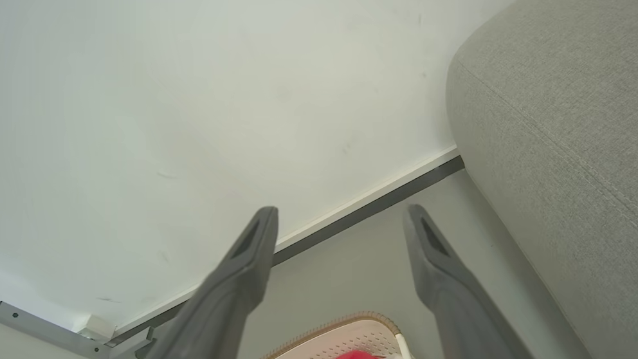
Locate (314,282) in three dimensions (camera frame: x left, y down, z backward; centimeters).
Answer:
(0.9, 23.7, -73.0)

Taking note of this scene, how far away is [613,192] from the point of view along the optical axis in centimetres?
19.3

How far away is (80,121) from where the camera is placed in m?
0.605

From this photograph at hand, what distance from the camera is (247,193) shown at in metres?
0.714

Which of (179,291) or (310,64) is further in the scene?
(179,291)

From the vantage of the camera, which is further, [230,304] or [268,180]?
[268,180]

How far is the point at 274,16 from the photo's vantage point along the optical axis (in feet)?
1.668

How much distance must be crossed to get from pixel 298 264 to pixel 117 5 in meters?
0.622

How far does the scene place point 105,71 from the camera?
1.817ft

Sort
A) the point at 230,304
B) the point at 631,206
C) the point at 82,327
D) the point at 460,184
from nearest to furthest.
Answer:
the point at 230,304, the point at 631,206, the point at 460,184, the point at 82,327

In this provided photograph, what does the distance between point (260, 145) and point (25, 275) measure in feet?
2.350

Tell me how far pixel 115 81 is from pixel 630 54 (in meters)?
0.683

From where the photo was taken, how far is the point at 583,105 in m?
0.232

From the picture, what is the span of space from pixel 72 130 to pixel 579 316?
803 mm

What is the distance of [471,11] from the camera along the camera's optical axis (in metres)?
0.500

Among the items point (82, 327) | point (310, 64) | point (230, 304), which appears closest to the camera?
point (230, 304)

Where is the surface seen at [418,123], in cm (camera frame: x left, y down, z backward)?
(-20.0, -11.2, -62.2)

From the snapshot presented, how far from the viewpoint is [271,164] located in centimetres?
67.0

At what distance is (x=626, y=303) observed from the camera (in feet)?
0.594

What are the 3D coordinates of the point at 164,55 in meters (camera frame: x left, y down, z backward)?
(0.251, -0.203, -0.541)

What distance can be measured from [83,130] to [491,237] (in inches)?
30.12

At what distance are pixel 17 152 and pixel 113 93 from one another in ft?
0.814

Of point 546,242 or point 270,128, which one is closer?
point 546,242
